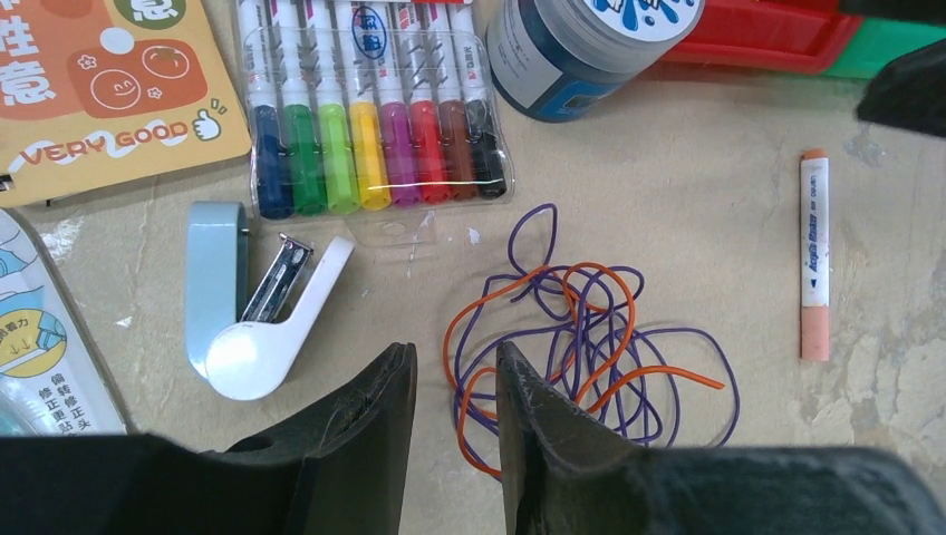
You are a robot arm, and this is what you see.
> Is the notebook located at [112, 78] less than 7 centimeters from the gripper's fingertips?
no
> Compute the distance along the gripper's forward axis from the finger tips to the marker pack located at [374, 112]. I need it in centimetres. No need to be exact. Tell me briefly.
Roughly 9 centimeters ahead of the tips.
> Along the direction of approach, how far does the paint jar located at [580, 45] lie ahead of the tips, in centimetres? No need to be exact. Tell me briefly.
About 9 centimeters along the axis.
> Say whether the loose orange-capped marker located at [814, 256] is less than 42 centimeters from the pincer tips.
yes
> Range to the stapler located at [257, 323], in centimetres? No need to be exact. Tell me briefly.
16 centimeters from the camera.
